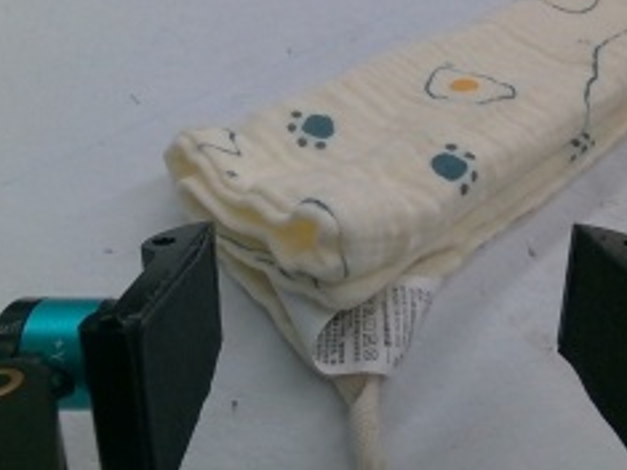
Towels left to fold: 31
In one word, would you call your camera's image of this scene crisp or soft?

Soft

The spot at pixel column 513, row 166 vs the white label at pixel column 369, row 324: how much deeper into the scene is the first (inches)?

0.9 inches

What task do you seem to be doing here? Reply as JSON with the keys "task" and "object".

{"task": "approaching with an open gripper, possibly to grasp or handle the object", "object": "folded patterned cloth"}

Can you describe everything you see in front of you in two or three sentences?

A folded cream cloth with dark teal paw prints and line drawings lies on a pale, slightly marked surface, with a printed care tag and a cord-like loop sticking out at its near end. Two black gripper fingers come in from the left and right edges, and a teal cylindrical part is visible beside the left one.

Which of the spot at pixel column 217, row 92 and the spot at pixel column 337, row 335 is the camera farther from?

The spot at pixel column 217, row 92

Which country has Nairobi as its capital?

Kenya

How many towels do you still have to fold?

31 towels

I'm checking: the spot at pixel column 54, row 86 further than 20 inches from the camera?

No

